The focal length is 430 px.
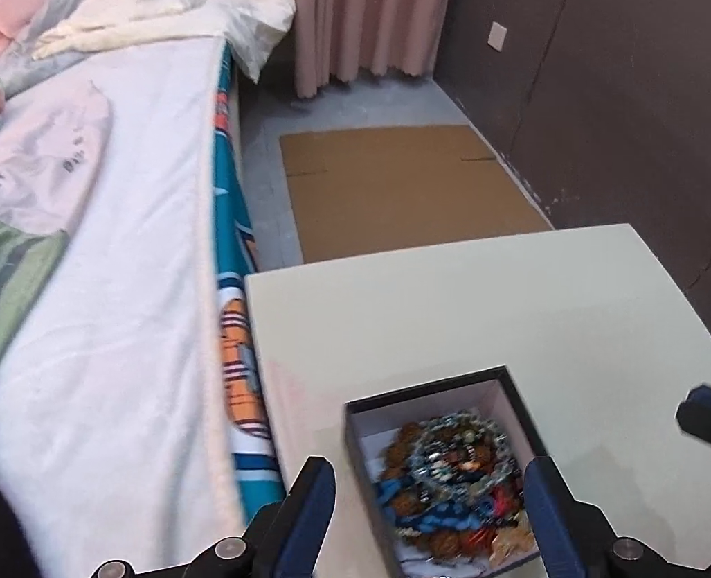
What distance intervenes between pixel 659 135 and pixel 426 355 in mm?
797

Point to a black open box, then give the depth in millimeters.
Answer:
[424,389], 240 millimeters

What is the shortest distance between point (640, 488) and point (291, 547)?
30.2cm

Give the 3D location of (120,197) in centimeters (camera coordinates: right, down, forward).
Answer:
(-27.5, -11.4, 43.5)

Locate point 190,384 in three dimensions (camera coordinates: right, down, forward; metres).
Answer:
(-0.122, 0.065, 0.291)

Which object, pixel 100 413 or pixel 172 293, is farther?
pixel 172 293

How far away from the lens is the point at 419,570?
21.1 centimetres

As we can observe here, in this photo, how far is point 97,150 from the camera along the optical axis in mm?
486

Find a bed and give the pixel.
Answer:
(113, 288)

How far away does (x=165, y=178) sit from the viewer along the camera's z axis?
0.46 metres

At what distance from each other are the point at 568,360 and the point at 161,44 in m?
1.04

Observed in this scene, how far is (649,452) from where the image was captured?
0.27 metres

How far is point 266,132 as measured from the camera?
136.8 cm

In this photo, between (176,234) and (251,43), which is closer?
(176,234)

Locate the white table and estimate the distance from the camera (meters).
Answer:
(493, 303), 0.356 meters

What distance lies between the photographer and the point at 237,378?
30.6 cm

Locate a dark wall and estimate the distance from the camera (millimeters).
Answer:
(700, 82), 557 millimeters

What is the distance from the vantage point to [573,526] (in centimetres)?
6.9

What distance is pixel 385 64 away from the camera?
5.141ft

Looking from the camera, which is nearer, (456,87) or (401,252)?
(401,252)

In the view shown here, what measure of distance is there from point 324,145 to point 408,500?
49.30 inches
